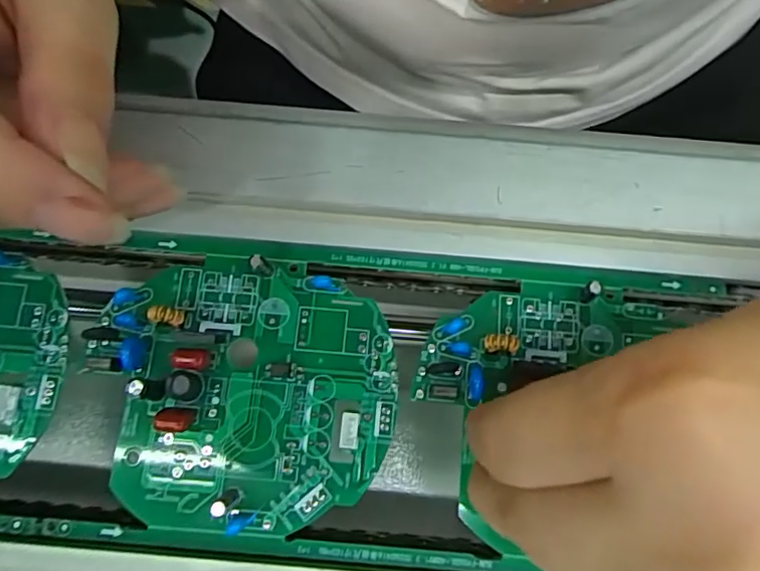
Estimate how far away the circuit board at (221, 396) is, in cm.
17.3
